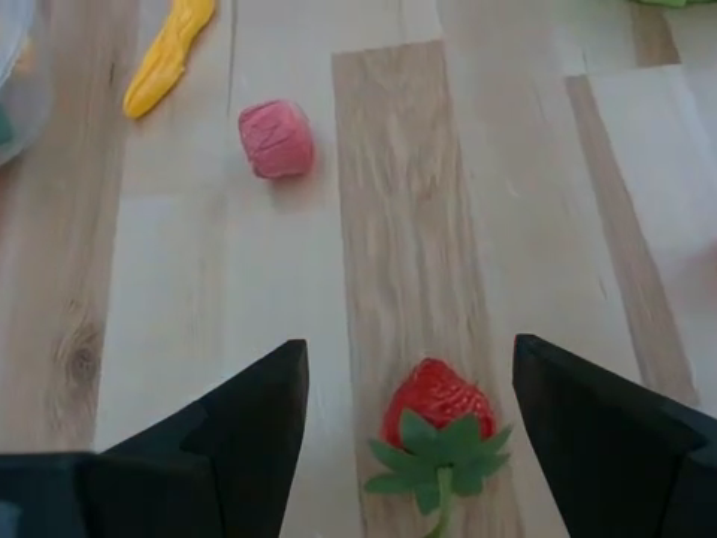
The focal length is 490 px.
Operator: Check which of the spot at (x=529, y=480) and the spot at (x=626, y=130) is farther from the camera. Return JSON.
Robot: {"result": "spot at (x=626, y=130)"}
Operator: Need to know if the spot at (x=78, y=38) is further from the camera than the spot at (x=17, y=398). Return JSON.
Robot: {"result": true}
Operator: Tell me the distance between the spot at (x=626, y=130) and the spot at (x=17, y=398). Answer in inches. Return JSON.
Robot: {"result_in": 9.7}
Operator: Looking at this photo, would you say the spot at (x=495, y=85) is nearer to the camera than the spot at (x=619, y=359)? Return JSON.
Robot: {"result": false}
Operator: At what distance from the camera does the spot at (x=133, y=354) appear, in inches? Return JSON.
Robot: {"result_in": 6.9}
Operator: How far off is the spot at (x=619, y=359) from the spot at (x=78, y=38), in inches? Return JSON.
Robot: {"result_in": 10.5}
